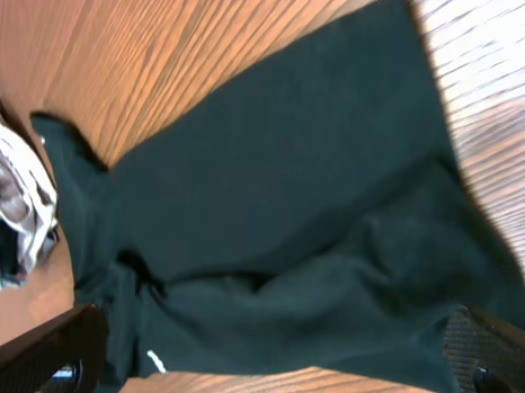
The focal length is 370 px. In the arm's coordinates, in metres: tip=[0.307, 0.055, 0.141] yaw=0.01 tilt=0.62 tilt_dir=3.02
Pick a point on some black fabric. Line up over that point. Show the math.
Black fabric: pixel (285, 244)
Going straight down, the gripper lands at: (429, 176)
Error right in the picture ≈ -0.101 m
Error up in the picture ≈ -0.079 m
Picture right, in the arm's axes = (cos(yaw), sin(yaw)) = (cos(0.01), sin(0.01)) = (1.000, 0.010)
Picture up, in the arm's axes = (-sin(yaw), cos(yaw)) = (-0.010, 1.000)
Move = error right × picture right + error up × picture up = -0.101 × (1.000, 0.010) + (-0.079) × (-0.010, 1.000) = (-0.100, -0.080) m
Goal = tip + move = (0.307, 0.055) + (-0.100, -0.080) = (0.207, -0.025) m
Distance to move = √((-0.100)² + (-0.080)²) = 0.128 m
Lined up to begin with (within 0.02 m)? 0.128 ≥ 0.02, so no
